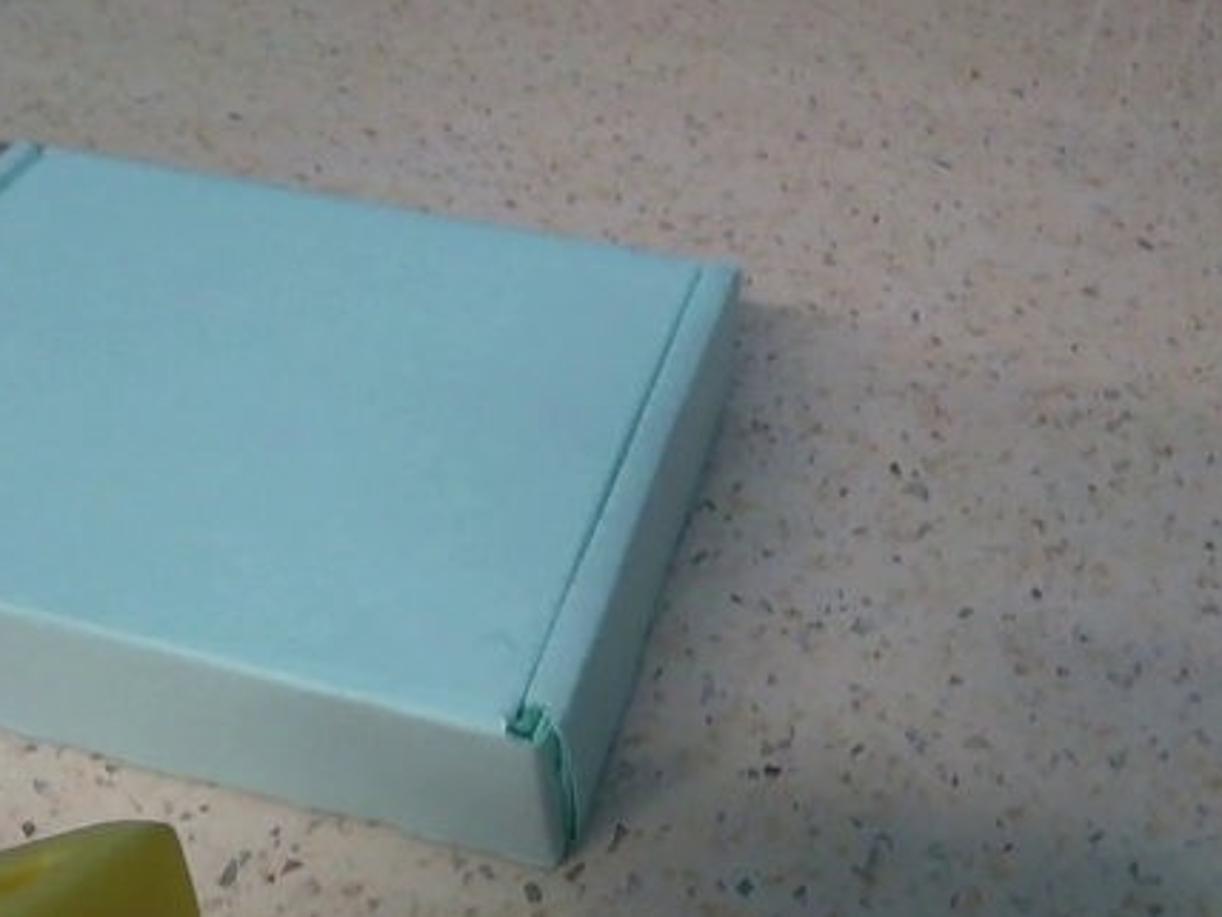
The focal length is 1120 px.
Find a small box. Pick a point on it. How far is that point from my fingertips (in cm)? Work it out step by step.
Where the fingertips would meet: at (743, 878), depth ~ 9.3 cm
Small box: at (275, 492), depth ~ 17.2 cm
Forward = object depth - fingertip depth = 17.2 - 9.3 = 7.9 cm
Right of the fingertips ~ -7.1 cm
Down from the fingertips ~ -3.0 cm
Straight-line distance = sqrt(forward**2 + right**2 + down**2) = sqrt(7.9**2 + (-7.1)**2 + (-3.0)**2) = 11.0 cm
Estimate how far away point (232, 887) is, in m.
0.173
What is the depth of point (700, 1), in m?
0.362
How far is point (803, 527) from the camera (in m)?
0.223
